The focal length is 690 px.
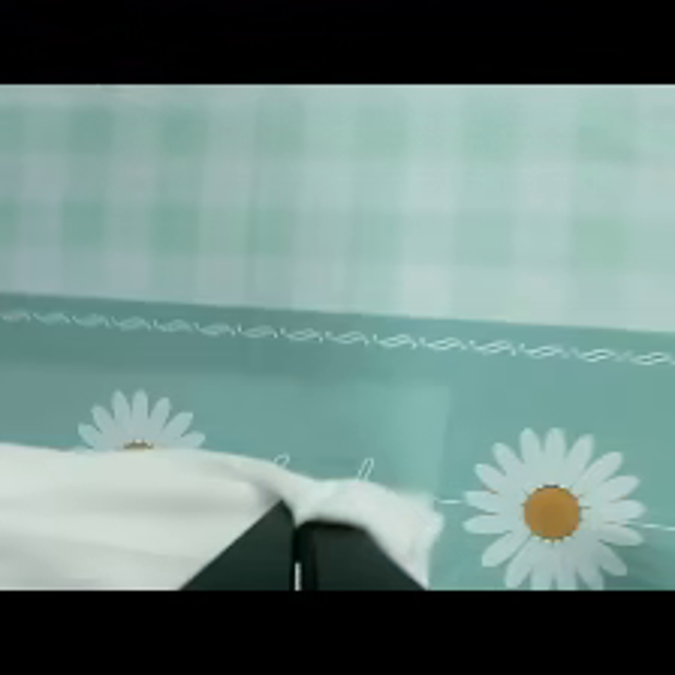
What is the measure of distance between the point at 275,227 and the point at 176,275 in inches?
3.49

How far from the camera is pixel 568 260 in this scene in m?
0.499

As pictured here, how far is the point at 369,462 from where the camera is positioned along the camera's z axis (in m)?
0.525

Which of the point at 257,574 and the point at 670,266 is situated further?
the point at 670,266

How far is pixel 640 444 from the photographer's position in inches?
19.24

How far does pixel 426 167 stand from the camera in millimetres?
521

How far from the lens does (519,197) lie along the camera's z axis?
1.666 feet

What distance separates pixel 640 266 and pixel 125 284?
0.389 m

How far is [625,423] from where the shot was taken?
49.0cm

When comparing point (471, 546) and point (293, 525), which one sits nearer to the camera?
point (293, 525)

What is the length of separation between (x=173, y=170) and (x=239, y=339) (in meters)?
0.148

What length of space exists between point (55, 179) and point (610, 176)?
43.2cm

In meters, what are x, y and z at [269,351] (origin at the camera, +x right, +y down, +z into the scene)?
(-0.018, -0.019, 0.539)

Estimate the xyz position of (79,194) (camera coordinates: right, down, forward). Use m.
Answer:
(-0.176, -0.150, 0.571)

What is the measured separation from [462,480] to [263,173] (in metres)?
0.282

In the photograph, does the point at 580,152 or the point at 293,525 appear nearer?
the point at 293,525

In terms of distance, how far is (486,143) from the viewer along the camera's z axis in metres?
0.515

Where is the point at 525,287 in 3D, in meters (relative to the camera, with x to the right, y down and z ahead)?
(0.170, -0.064, 0.504)

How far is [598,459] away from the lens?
495 millimetres

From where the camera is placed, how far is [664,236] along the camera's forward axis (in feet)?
1.606

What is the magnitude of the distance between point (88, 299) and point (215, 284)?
107mm
